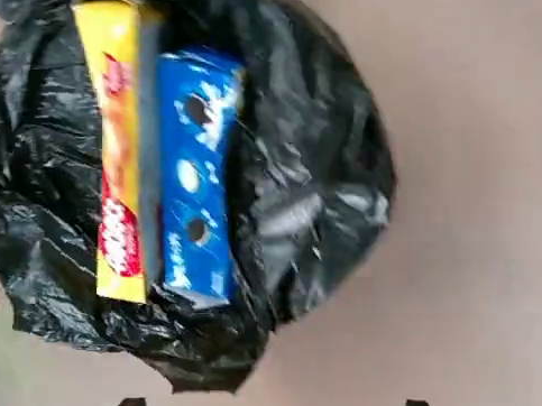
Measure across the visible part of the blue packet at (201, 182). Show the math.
Actual span ≈ 19.0 cm
Edge pixels: (201, 49), (201, 307)
Span in the image = 307 - 49 = 258 px
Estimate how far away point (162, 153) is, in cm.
29.5
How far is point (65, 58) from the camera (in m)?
0.34
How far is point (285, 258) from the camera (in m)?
0.27
